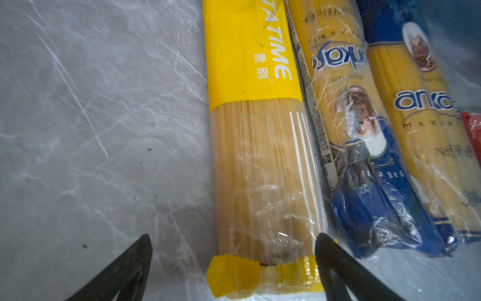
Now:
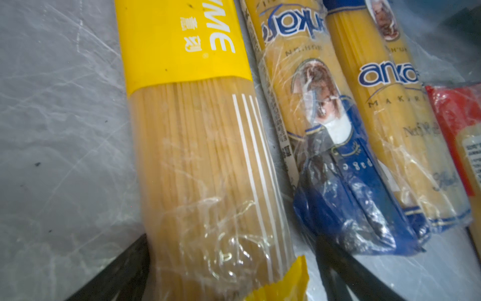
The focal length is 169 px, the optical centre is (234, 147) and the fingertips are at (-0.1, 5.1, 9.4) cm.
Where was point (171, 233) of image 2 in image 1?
[242, 205]
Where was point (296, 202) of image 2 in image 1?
[334, 200]
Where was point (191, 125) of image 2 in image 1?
[258, 131]
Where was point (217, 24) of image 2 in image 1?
[280, 58]
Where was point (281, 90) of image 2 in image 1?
[326, 109]
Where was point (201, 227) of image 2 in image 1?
[264, 204]
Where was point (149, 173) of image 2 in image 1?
[227, 163]
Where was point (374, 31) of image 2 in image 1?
[410, 63]
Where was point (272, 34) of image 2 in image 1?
[321, 65]
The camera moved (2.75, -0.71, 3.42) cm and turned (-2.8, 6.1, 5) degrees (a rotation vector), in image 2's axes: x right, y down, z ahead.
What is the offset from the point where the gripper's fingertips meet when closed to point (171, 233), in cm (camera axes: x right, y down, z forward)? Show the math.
Same point in image 1: (242, 205)
Lens distortion: small
Corrected for the turn = (242, 205) rotated by (2.8, -6.1, -5) degrees = (229, 196)
Disparity in x = 229 - 171 = 58 px
Pixels from centre = 229 - 234 = -5 px
Depth = (focal length · move right - pixels from centre · move ahead) / disparity = (169 · 2.75 - (-5) · 3.42) / 58 = (464.75 - (-17.1)) / 58 = 481.85 / 58 = 8.3 cm
Right of the camera ≈ -3.1 cm
Down from the camera ≈ 4.0 cm
Offset = (right, down, depth) - fingertips = (-3.1, 4.0, 8.3) - (-0.1, 5.1, 9.4) = (-3.0, -1.1, -1.1) cm
Between the fingers? maybe
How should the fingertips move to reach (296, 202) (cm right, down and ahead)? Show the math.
Same point in image 1: (334, 200)
Lens distortion: small
Corrected for the turn = (334, 200) rotated by (2.8, -6.1, -5) degrees = (314, 181)
Disparity in y = 181 - 202 = -21 px
Pixels from centre = 181 - 147 = 34 px
Depth = (focal length · move down - pixels from centre · move ahead) / disparity = (169 · (-0.71) - 34 · 3.42) / (-21) = (-119.99 - 116.28) / (-21) = -236.27 / (-21) = 11.3 cm
Right of the camera ≈ 4.1 cm
Down from the camera ≈ 3.4 cm
Offset = (right, down, depth) - fingertips = (4.1, 3.4, 11.3) - (-0.1, 5.1, 9.4) = (4.2, -1.7, 1.9) cm
Between the fingers? no
